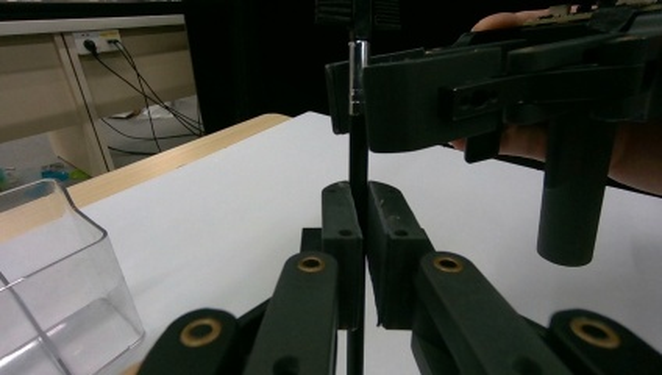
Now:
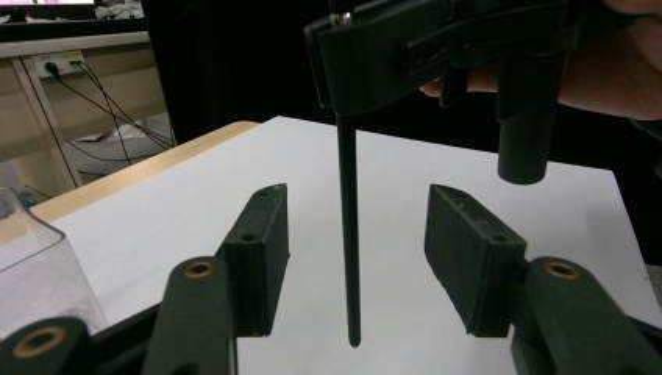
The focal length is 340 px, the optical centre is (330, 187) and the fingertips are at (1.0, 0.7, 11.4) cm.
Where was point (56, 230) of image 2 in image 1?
[98, 227]
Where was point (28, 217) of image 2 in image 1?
[72, 210]
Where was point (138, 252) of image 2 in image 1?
[168, 244]
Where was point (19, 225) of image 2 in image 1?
[57, 205]
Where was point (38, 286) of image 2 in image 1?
[79, 282]
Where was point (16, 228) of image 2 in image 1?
[53, 208]
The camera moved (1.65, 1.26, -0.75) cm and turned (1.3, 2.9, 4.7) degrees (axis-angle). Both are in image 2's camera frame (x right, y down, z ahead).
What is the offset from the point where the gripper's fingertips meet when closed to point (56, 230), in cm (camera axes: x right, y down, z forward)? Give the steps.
Match in image 1: (98, 227)
Lens distortion: small
Corrected for the turn = (98, 227) rotated by (-1.3, -2.9, -4.7) degrees = (76, 257)
Disparity in y = 257 - 230 = 27 px
Pixels from centre = 257 - 187 = 70 px
Depth = (focal length * move down - pixels from centre * move ahead) / disparity = (340 * 1.26 - 70 * (-0.75)) / 27 = (428.4 - (-52.5)) / 27 = 480.9 / 27 = 17.8 cm
Right of the camera: about -14.5 cm
Down from the camera: about 2.3 cm
Offset = (right, down, depth) - fingertips = (-14.5, 2.3, 17.8) - (1.0, 0.7, 11.4) = (-15.5, 1.6, 6.4) cm
Is that point where the fingertips would close? no
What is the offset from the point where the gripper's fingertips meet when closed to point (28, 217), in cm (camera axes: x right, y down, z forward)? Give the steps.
Match in image 1: (72, 210)
Lens distortion: small
Corrected for the turn = (72, 210) rotated by (-1.3, -2.9, -4.7) degrees = (46, 242)
Disparity in y = 242 - 217 = 25 px
Pixels from centre = 242 - 187 = 55 px
Depth = (focal length * move down - pixels from centre * move ahead) / disparity = (340 * 1.26 - 55 * (-0.75)) / 25 = (428.4 - (-41.25)) / 25 = 469.65 / 25 = 18.8 cm
Right of the camera: about -16.9 cm
Down from the camera: about 1.7 cm
Offset = (right, down, depth) - fingertips = (-16.9, 1.7, 18.8) - (1.0, 0.7, 11.4) = (-17.9, 1.0, 7.4) cm
Is that point where the fingertips would close? no
